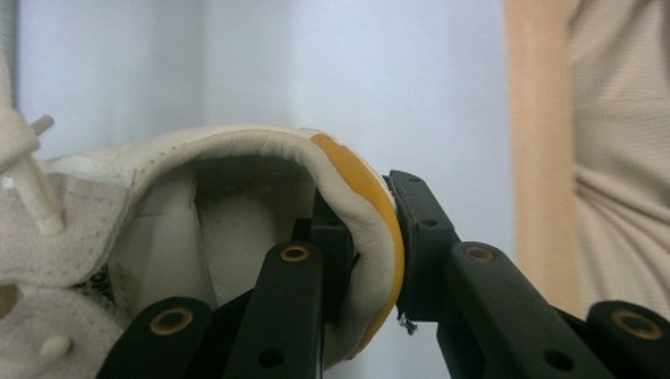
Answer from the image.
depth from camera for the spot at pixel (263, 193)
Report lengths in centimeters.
11.8 cm

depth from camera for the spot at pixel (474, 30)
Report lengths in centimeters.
15.2 cm

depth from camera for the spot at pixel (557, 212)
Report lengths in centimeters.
16.9 cm

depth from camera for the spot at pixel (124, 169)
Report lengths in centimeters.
6.8 cm

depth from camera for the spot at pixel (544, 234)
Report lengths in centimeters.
16.8 cm

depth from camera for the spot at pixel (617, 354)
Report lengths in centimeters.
5.3 cm

